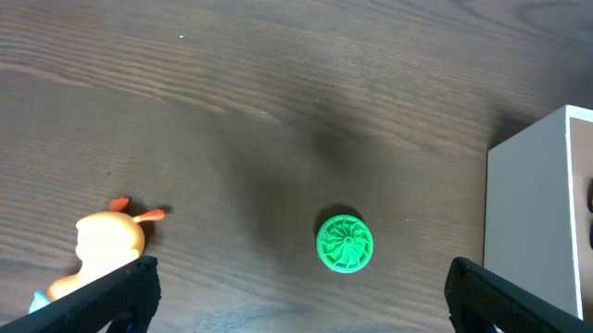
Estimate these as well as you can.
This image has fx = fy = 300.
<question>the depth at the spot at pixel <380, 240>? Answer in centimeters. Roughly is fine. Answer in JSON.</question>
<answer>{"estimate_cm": 30}</answer>
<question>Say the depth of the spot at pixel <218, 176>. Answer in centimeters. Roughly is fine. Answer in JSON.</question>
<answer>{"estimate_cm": 31}</answer>
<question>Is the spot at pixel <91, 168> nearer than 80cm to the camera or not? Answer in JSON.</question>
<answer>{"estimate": true}</answer>
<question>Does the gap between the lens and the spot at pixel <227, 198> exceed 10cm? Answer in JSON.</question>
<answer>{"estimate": true}</answer>
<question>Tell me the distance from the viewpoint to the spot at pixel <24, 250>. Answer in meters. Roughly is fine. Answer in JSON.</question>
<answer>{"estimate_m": 0.28}</answer>
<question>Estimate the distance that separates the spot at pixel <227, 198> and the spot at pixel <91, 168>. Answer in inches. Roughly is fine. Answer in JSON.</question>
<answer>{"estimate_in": 6}</answer>
